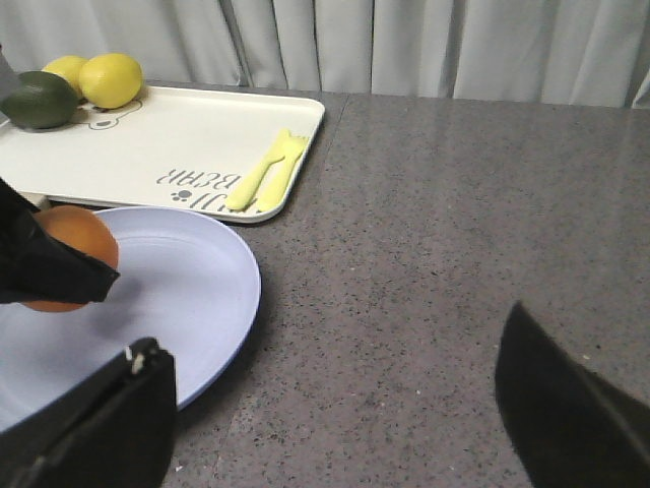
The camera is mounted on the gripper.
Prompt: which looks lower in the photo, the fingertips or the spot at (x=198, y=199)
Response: The fingertips are lower in the photo.

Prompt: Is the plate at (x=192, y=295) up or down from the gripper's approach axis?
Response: You'd move down.

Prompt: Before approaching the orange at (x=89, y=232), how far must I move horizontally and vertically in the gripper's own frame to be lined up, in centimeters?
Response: You'd move 16.3 centimeters left and 5.0 centimeters down.

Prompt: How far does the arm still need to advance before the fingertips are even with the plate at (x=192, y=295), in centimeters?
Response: It's 25.2 centimeters.

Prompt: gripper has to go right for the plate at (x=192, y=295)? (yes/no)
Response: No

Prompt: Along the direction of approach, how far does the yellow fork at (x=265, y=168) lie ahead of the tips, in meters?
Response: Close to 0.428 meters.

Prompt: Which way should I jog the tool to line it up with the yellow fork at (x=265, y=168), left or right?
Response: The answer is left.

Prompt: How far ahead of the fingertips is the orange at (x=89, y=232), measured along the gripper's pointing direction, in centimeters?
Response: 22.2 centimeters from the fingertips.

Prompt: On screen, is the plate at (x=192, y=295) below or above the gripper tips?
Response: In the picture, the plate at (x=192, y=295) is above the gripper tips.

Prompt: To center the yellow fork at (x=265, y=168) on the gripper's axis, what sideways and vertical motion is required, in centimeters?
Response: Shift 6.7 centimeters left and 5.3 centimeters down.

